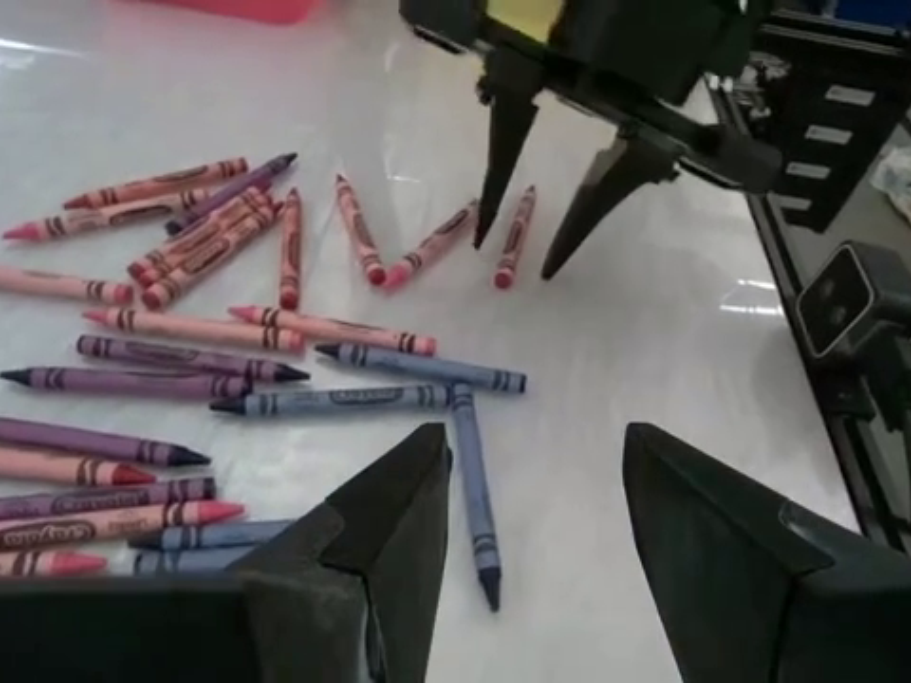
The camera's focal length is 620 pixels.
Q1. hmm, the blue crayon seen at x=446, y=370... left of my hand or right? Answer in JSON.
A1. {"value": "left"}

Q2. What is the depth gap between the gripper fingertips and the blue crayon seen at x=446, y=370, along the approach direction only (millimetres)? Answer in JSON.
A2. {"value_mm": 155}

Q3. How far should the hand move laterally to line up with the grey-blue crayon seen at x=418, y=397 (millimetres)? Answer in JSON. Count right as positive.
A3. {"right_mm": -36}

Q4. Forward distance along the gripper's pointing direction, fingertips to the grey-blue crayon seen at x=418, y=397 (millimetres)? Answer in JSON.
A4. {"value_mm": 138}

